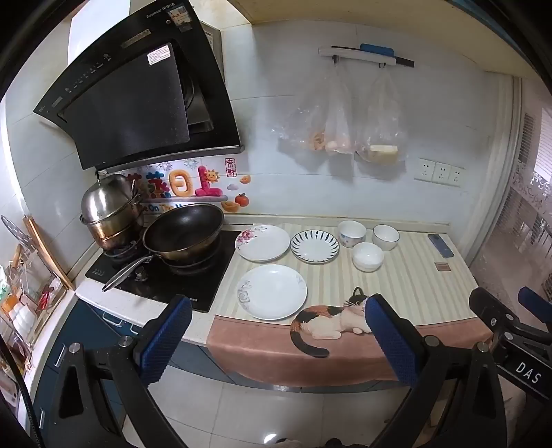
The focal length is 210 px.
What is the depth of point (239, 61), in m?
0.553
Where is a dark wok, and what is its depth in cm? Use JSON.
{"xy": [183, 235], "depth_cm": 79.3}
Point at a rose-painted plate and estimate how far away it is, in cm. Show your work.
Position in the image: (261, 243)
Edges: (235, 243), (289, 243)
Apparent size = 289 - 235 = 54 px
Physical size ~ 21.4 cm
Distance = focal length * physical size / apparent size = 210 * 21.4 / 54 = 83.2 cm
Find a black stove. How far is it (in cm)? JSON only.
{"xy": [158, 282], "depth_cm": 66.4}
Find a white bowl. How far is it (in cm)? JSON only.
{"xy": [386, 237], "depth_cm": 81.1}
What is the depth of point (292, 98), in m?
0.628
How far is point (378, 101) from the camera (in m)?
0.539
